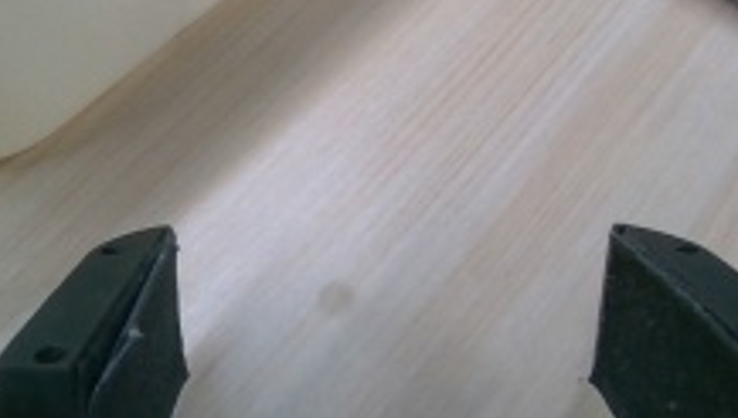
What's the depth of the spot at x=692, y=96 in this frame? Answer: 15.8 centimeters
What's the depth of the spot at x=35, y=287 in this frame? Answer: 12.3 centimeters
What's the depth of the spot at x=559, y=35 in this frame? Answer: 16.1 centimeters
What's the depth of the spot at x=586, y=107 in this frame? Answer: 15.4 centimeters
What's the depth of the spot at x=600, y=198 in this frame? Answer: 14.5 centimeters
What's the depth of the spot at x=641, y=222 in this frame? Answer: 14.4 centimeters
